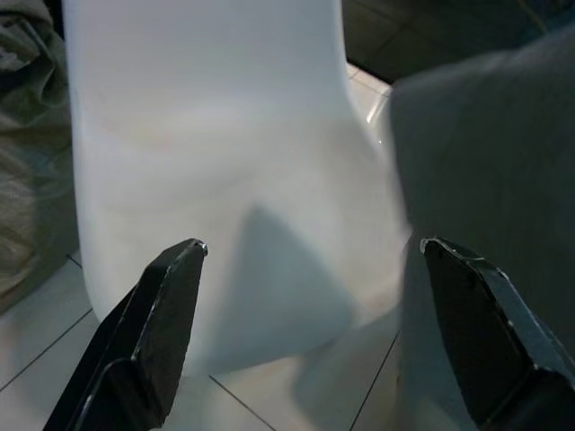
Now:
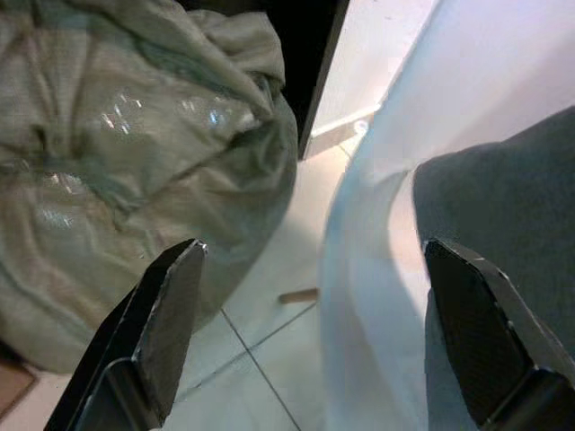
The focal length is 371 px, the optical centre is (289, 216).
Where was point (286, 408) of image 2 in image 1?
hidden
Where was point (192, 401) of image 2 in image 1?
[47, 354]
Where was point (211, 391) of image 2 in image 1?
[66, 340]
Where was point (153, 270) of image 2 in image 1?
on the gripper
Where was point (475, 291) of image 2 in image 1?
on the gripper
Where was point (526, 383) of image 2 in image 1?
on the gripper
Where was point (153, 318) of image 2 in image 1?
on the gripper
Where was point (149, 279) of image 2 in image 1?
on the gripper
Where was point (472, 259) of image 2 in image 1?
on the gripper
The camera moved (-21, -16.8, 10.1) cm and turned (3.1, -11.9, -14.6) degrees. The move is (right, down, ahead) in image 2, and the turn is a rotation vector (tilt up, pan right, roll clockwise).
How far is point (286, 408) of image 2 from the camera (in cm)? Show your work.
Same point in image 1: hidden, so can't triangulate
Depth ≈ 78.1 cm
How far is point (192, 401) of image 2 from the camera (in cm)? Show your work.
Same point in image 1: (47, 354)
Lens distortion: small
Without the rotation = (47, 354) rotated by (-3.1, 11.9, 14.6) degrees = (116, 310)
Shift in y = 310 - 401 = -91 px
Pixels from centre = 310 - 216 = 94 px
Depth = (focal length * move down - pixels from centre * move ahead) / shift = (371 * (-16.8) - 94 * 10.1) / (-91) = (-6232.8 - 949.4) / (-91) = -7182.2 / (-91) = 78.9 cm
